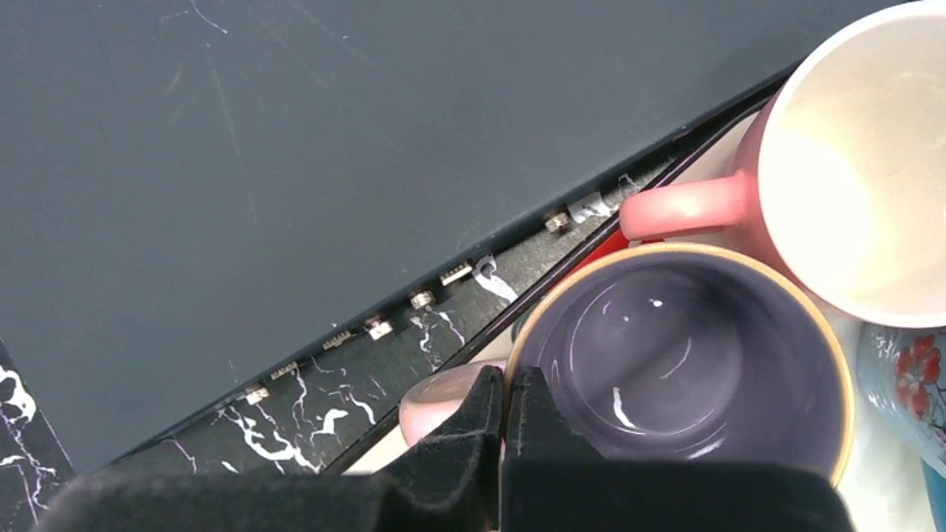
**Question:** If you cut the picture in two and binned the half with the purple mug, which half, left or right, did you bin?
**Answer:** right

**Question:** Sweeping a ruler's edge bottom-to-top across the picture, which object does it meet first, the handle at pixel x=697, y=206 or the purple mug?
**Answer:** the purple mug

